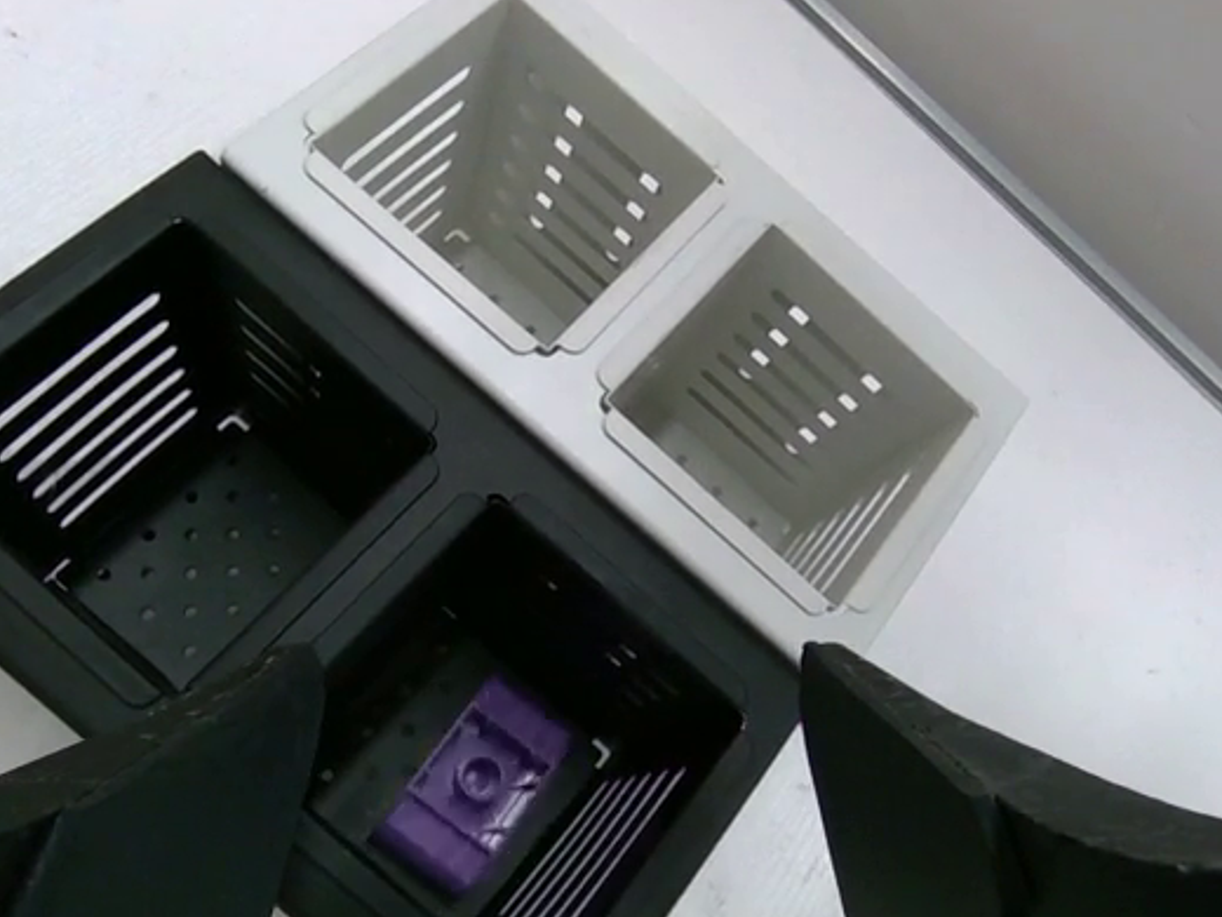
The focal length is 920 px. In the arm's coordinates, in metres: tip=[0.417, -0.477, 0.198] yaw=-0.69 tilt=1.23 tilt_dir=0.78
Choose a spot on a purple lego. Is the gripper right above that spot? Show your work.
Purple lego: pixel (485, 772)
Going straight down, the gripper lands at: (455, 757)
Offset right in the picture: about 0.009 m
Offset up in the picture: about -0.004 m
Picture right, in the arm's axes = (cos(yaw), sin(yaw)) = (cos(-0.69), sin(-0.69)) = (0.771, -0.637)
Picture up, in the arm's axes = (-sin(yaw), cos(yaw)) = (0.637, 0.771)
Move = offset right * picture right + offset up * picture up = 0.009 * (0.771, -0.637) + (-0.004) * (0.637, 0.771) = (0.004, -0.009) m
Target = tip + move = (0.417, -0.477) + (0.004, -0.009) = (0.421, -0.486) m
Length of the move = sqrt(0.004^2 + (-0.009)^2) = 0.010 m
Lined up (within 0.02 m)? 0.010 < 0.02, so yes
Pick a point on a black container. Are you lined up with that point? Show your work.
Black container: pixel (177, 457)
Going straight down, the gripper lands at: (455, 757)
Offset right in the picture: about -0.089 m
Offset up in the picture: about 0.091 m
Picture right, in the arm's axes = (cos(yaw), sin(yaw)) = (cos(-0.69), sin(-0.69)) = (0.771, -0.637)
Picture up, in the arm's axes = (-sin(yaw), cos(yaw)) = (0.637, 0.771)
Move = offset right * picture right + offset up * picture up = -0.089 * (0.771, -0.637) + 0.091 * (0.637, 0.771) = (-0.011, 0.127) m
Target = tip + move = (0.417, -0.477) + (-0.011, 0.127) = (0.406, -0.350) m
Length of the move = sqrt((-0.011)^2 + 0.127^2) = 0.127 m
Lined up (within 0.02 m)? 0.127 >= 0.02, so no
